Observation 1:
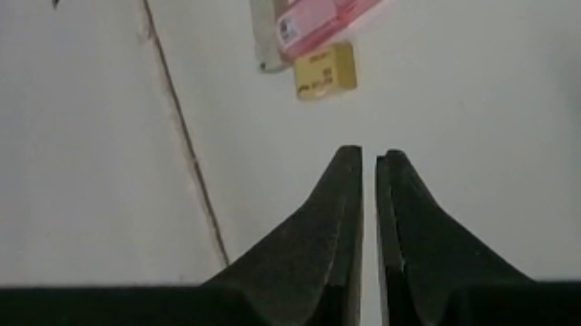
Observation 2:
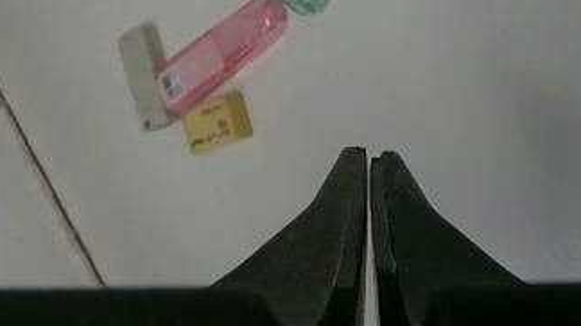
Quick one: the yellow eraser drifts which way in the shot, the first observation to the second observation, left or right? left
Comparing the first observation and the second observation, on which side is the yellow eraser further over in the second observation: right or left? left
